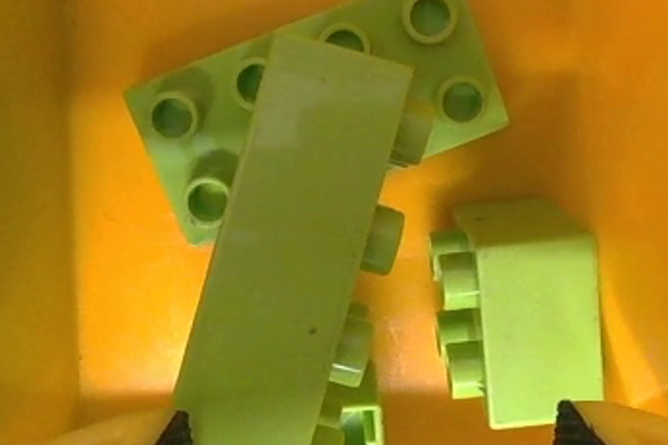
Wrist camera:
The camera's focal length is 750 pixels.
### Which side of the light green lego near <516, 274> would I tap, left or right as seen in the image, to move it closer to the green brick near <280, 338>?
Right.

### Of the light green lego near <516, 274> or the green brick near <280, 338>, which would a right-moving sweep hit last?
The light green lego.

